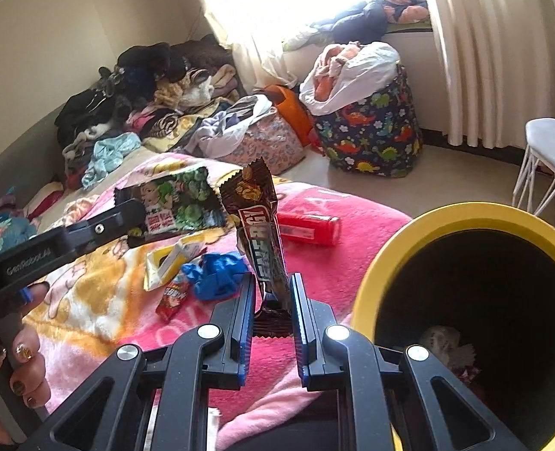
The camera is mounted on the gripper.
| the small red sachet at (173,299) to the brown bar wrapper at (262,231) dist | 229 mm. |
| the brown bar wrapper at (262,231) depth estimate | 118 mm. |
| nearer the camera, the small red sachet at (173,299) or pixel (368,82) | The small red sachet at (173,299). |
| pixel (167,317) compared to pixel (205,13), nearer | Pixel (167,317). |
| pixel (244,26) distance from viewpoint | 1344 mm. |
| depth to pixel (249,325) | 87 mm. |
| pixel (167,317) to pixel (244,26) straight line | 1755 mm. |
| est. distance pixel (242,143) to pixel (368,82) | 732 mm. |
